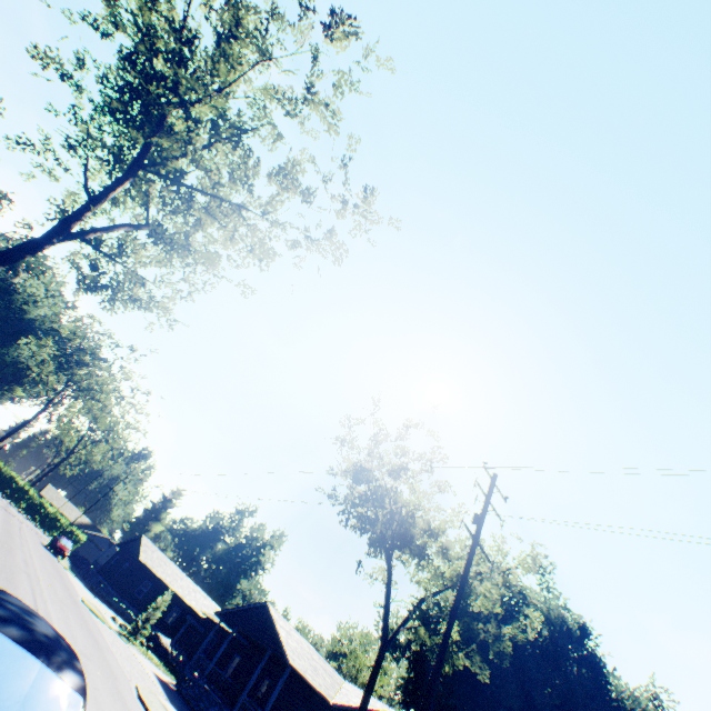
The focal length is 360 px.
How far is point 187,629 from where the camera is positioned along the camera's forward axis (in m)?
42.5

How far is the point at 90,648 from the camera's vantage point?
15102 mm

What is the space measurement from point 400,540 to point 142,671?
1591cm

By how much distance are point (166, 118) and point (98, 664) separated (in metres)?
23.0

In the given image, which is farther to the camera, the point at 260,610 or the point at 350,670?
the point at 350,670

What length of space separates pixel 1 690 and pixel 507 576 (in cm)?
2564

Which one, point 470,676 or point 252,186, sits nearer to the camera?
point 252,186

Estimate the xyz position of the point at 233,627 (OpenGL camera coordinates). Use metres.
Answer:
(-9.60, -21.44, -28.06)

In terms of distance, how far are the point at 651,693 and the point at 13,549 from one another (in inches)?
2325

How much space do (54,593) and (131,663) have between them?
18.8 feet

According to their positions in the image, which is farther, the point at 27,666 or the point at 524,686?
the point at 524,686

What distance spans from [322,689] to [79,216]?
2960cm

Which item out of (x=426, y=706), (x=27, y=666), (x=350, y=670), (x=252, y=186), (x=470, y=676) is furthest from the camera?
(x=350, y=670)

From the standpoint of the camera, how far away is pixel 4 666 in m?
3.16

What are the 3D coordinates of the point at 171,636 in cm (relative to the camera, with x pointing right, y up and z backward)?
(-2138, -3262, -4134)

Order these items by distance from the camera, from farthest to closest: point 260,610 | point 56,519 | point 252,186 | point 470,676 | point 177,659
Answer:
point 56,519
point 177,659
point 470,676
point 260,610
point 252,186

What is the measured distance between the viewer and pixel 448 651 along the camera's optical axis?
717 inches

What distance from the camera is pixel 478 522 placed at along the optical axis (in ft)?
42.1

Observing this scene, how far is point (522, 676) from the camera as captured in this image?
36375 mm

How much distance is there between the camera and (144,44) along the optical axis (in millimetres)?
15266

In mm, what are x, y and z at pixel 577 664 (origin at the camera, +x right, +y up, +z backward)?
(22950, -32038, -36812)

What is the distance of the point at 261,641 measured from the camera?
24422 millimetres

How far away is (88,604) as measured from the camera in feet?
81.4
